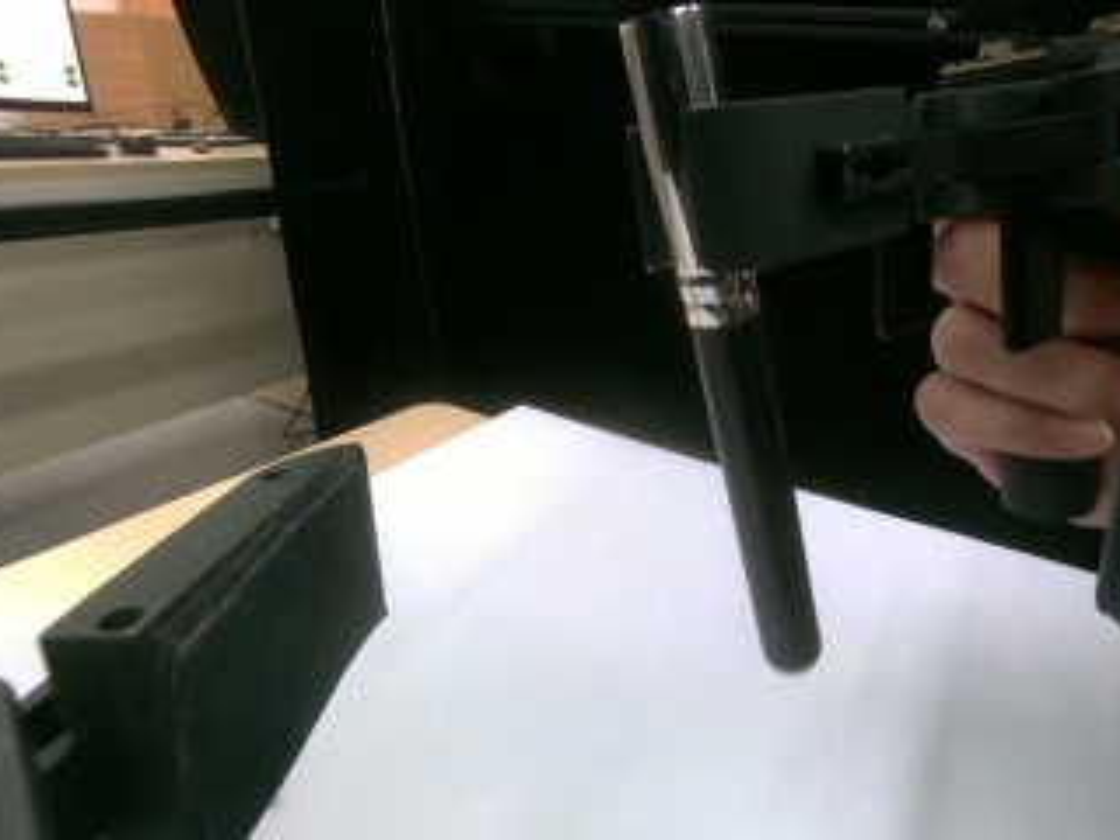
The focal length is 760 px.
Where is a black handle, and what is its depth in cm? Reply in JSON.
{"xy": [729, 348], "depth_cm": 12.4}
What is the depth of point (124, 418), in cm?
143.0
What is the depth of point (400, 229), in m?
1.37
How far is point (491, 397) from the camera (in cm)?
156.4
